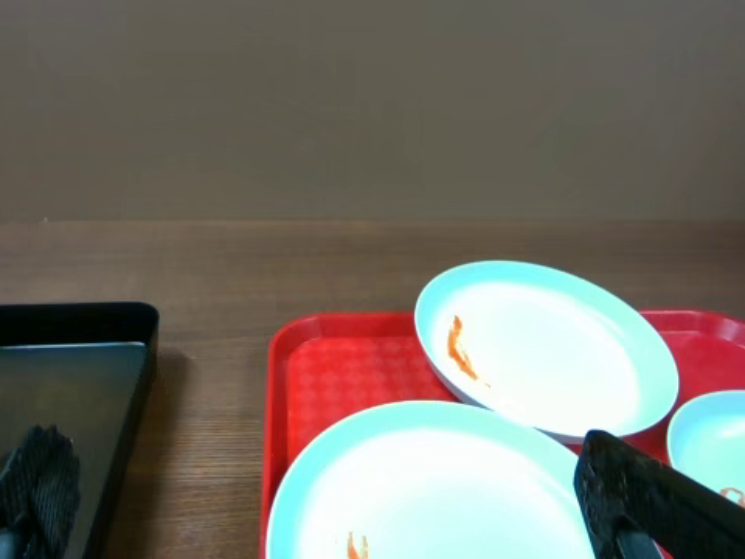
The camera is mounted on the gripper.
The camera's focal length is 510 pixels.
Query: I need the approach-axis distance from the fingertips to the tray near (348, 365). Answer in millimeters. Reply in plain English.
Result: The forward distance from the fingertips along the approach axis to the tray near (348, 365) is 241 millimeters.
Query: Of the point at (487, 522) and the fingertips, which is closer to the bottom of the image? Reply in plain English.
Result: The point at (487, 522) is nearer the bottom of the image than the fingertips.
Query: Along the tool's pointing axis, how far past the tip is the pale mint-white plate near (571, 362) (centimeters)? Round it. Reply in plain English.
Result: Ignoring sideways offset, the pale mint-white plate near (571, 362) is ahead of the fingertips along the gripper's axis by 24 centimeters.
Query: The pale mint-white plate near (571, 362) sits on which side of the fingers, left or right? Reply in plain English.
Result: With the gripper as reference, the pale mint-white plate near (571, 362) sits to the right.
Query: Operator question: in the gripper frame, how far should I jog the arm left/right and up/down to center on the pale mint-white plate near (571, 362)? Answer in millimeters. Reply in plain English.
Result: To center the pale mint-white plate near (571, 362) on the tool axis, the gripper moves 186 millimeters right and 151 millimeters down.
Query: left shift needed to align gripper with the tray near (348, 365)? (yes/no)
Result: no
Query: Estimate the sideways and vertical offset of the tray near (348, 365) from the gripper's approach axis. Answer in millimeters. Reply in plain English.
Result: In gripper coordinates, pointing the fingers straight at the tray near (348, 365) calls for a shift of 16 millimeters right and 151 millimeters down.
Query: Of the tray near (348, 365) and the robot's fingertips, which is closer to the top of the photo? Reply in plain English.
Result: The tray near (348, 365) is closer to the top edge than the robot's fingertips.
